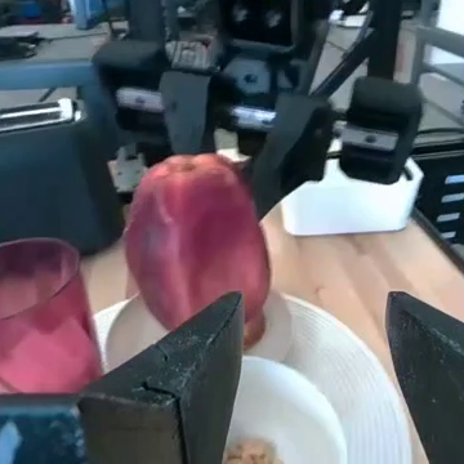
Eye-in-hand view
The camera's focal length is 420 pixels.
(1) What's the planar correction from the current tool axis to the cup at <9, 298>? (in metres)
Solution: Move the gripper 0.216 meters left and 0.097 meters down.
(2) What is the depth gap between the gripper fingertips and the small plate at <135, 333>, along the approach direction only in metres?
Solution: Around 0.278 meters to go.
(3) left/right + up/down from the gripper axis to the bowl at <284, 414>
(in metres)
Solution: Go 0.006 meters left and 0.178 meters down.
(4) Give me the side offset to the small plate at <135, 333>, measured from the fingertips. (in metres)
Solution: For the small plate at <135, 333>: 0.160 meters left.
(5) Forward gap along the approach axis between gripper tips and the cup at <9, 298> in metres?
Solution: I'd say 0.184 meters.
